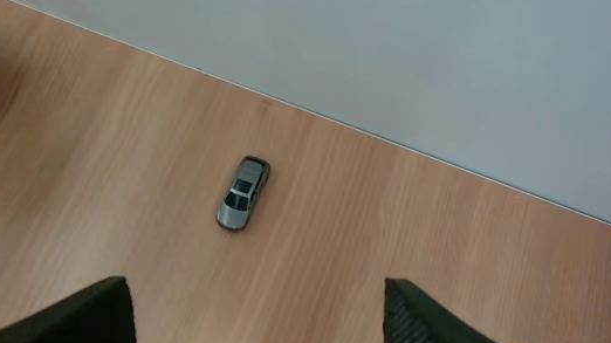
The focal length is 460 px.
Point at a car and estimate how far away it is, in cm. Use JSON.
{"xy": [253, 172], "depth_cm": 38.1}
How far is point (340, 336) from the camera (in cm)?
36.4
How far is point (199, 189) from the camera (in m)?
0.395
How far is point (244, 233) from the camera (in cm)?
38.5
